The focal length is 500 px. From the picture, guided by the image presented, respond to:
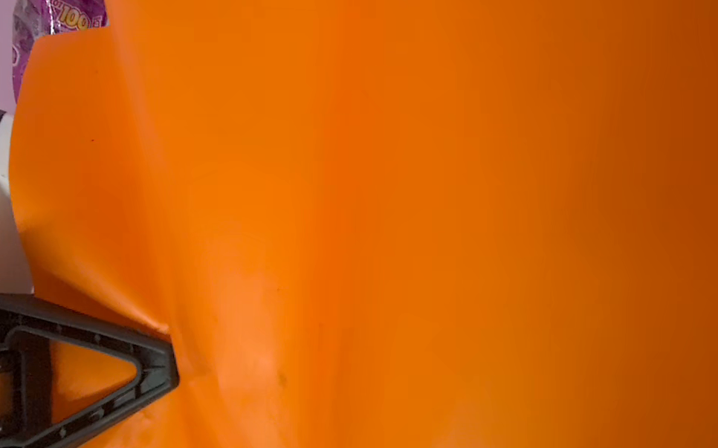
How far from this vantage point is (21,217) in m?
0.189

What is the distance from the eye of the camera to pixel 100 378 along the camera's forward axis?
0.183m

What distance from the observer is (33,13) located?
1.527 feet

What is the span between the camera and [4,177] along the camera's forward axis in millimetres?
192

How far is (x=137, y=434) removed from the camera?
17.6 cm
